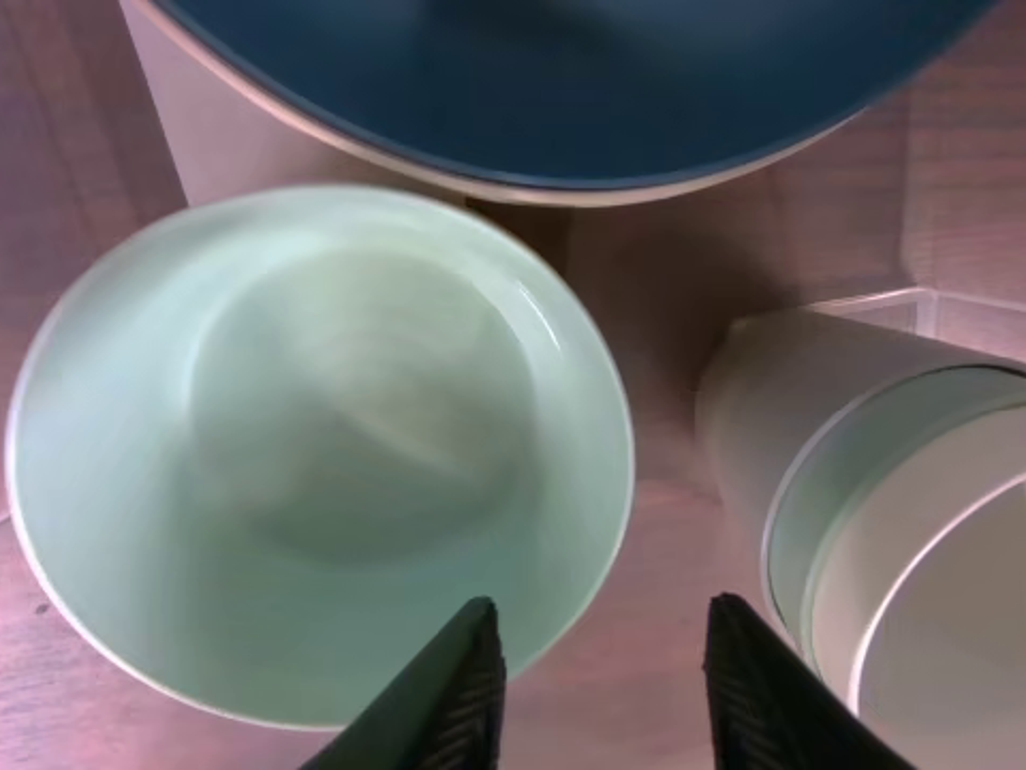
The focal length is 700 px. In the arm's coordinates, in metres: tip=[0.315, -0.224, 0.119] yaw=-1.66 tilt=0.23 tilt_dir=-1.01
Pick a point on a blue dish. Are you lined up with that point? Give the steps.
Blue dish: at (563, 95)
Spot straight below the gripper: (537, 382)
Error right in the picture ≈ 0.005 m
Error up in the picture ≈ 0.075 m
Picture right, in the arm's axes = (cos(yaw), sin(yaw)) = (cos(-1.66), sin(-1.66)) = (-0.089, -0.996)
Picture up, in the arm's axes = (-sin(yaw), cos(yaw)) = (0.996, -0.089)
Move = error right × picture right + error up × picture up = 0.005 × (-0.089, -0.996) + 0.075 × (0.996, -0.089) = (0.074, -0.012) m
New position = tip + move = (0.315, -0.224) + (0.074, -0.012) = (0.389, -0.236) m
Distance to move = √(0.074² + (-0.012)²) = 0.075 m
Lined up (within 0.02 m)? 0.075 ≥ 0.02, so no
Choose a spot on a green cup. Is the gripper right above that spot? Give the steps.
Green cup: at (321, 435)
Spot straight below the gripper: (537, 382)
Error right in the picture ≈ -0.065 m
Error up in the picture ≈ -0.019 m
Picture right, in the arm's axes = (cos(yaw), sin(yaw)) = (cos(-1.66), sin(-1.66)) = (-0.089, -0.996)
Picture up, in the arm's axes = (-sin(yaw), cos(yaw)) = (0.996, -0.089)
Move = error right × picture right + error up × picture up = -0.065 × (-0.089, -0.996) + (-0.019) × (0.996, -0.089) = (-0.013, 0.066) m
New position = tip + move = (0.315, -0.224) + (-0.013, 0.066) = (0.302, -0.158) m
Distance to move = √((-0.013)² + 0.066²) = 0.067 m
Lined up (within 0.02 m)? 0.067 ≥ 0.02, so no
